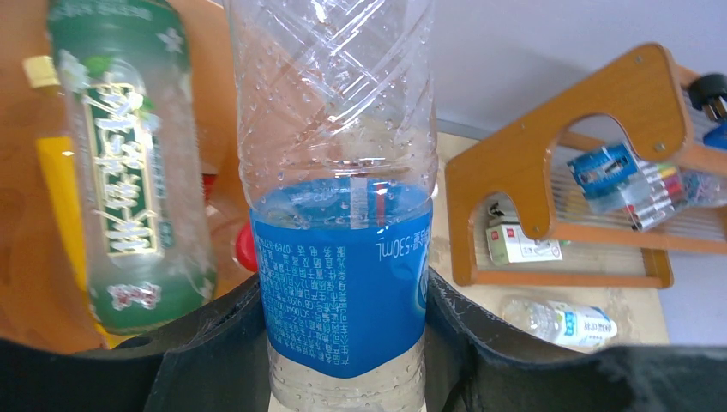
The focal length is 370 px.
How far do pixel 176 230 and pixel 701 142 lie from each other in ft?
1.41

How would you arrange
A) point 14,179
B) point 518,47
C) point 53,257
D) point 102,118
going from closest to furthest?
point 102,118
point 14,179
point 53,257
point 518,47

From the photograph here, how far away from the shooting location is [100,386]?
0.148 feet

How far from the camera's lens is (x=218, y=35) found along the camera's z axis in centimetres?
22.9

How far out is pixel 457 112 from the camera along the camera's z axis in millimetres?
589

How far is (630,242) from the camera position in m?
0.47

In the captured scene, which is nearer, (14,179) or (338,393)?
(338,393)

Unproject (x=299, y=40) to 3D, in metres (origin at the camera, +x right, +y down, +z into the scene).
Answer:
(-0.016, -0.040, 0.086)

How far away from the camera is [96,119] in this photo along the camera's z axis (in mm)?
175

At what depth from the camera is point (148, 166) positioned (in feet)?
0.60

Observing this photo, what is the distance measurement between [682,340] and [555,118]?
0.62 meters

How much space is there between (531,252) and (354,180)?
1.668 feet

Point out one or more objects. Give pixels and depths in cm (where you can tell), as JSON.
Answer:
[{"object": "red cap", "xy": [245, 249]}, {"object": "green-labelled bottle", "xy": [120, 189], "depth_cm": 17.8}, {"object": "blue label", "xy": [343, 292], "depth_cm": 9.0}]

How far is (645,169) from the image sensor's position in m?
0.51

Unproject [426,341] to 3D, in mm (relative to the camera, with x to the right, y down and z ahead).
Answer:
(17, 39, 110)

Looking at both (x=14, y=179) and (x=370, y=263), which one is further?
(x=14, y=179)

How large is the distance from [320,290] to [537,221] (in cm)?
37.5

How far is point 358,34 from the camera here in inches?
3.40
